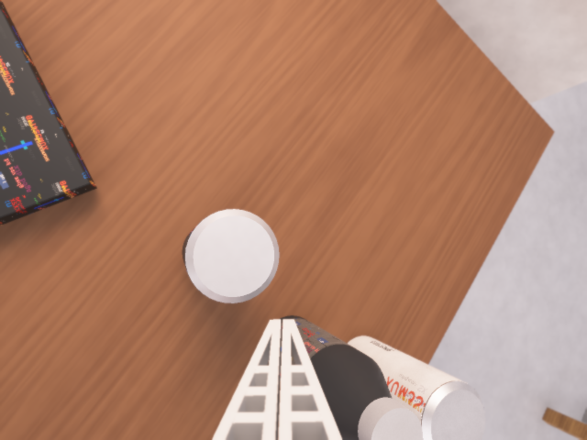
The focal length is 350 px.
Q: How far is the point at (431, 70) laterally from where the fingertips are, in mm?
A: Best guess: 170 mm to the right.
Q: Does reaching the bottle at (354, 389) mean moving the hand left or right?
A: Hmm, right.
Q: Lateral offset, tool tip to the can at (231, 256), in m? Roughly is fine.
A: Close to 0.03 m to the left.
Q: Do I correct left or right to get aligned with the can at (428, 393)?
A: Right.
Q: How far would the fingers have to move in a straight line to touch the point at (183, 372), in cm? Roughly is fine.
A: Something like 23 cm.
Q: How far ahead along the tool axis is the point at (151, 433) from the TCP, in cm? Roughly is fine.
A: About 12 cm, forward only.
